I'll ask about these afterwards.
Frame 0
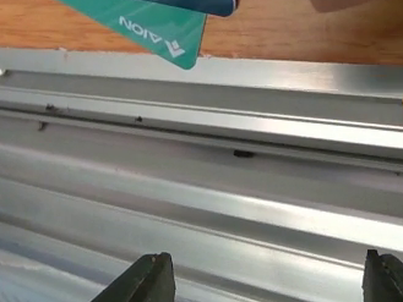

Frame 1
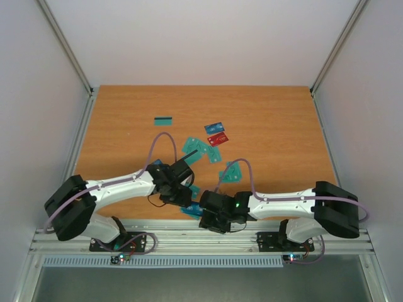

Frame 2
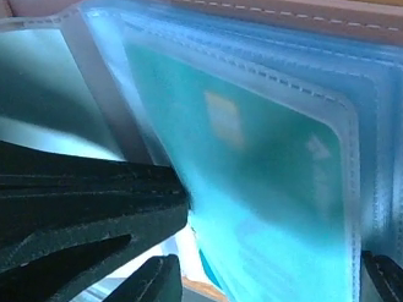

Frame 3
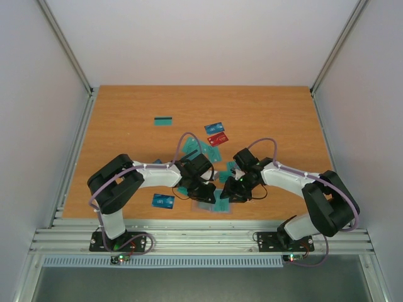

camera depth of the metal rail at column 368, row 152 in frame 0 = 123 millimeters.
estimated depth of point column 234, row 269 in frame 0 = 154 millimeters.
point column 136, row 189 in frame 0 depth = 159 millimeters.
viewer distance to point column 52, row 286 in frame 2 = 125 millimeters.
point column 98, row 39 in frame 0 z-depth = 128 millimeters.
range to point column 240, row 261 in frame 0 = 150 millimeters.
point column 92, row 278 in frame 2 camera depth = 129 millimeters.
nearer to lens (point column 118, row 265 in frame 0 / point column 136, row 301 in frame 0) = Point column 136, row 301 in frame 0.
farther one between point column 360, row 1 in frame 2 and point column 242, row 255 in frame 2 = Point column 242, row 255 in frame 2.
